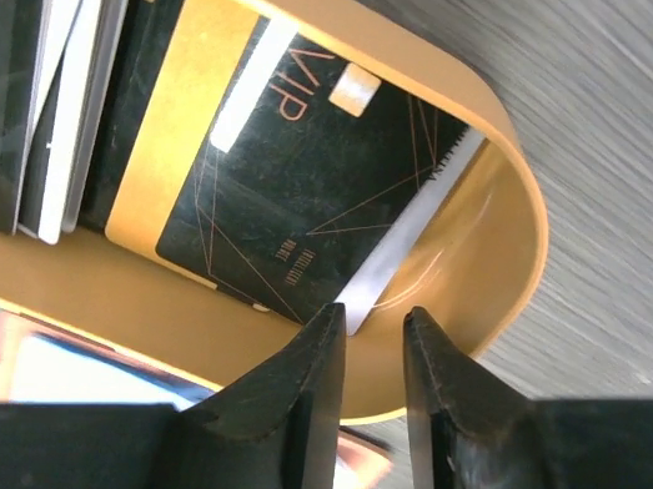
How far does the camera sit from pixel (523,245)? Depth: 117 millimeters.
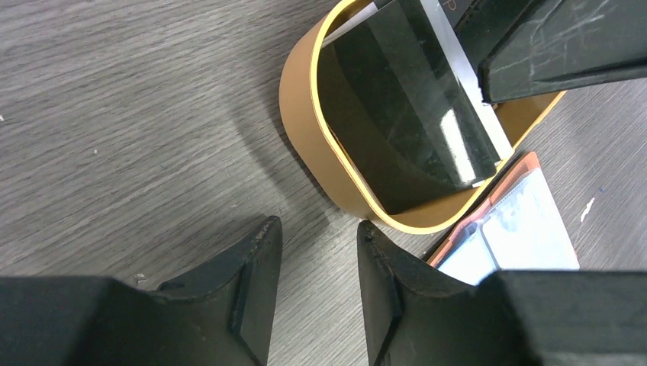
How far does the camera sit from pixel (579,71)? Depth: 92 millimeters.
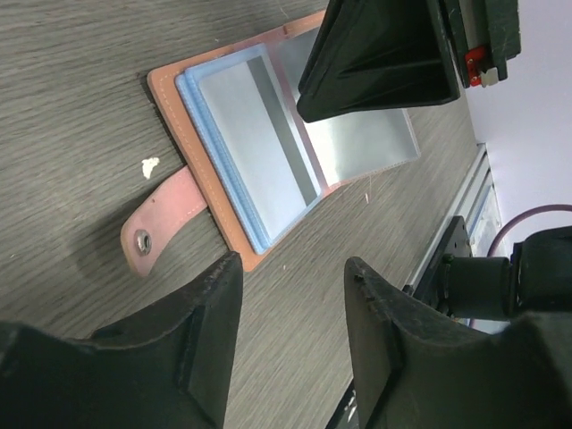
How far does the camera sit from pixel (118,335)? Depth: 71 millimeters.
